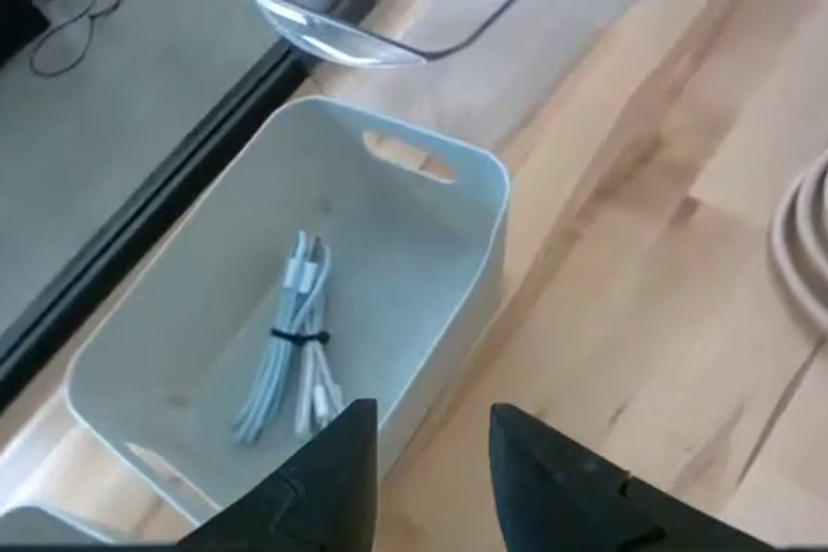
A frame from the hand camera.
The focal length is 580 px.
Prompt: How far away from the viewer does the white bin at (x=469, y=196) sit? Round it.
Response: ~28 centimeters

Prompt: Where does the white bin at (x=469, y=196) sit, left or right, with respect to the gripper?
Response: right

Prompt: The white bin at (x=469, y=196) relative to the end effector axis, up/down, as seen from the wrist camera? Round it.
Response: 2 centimeters up

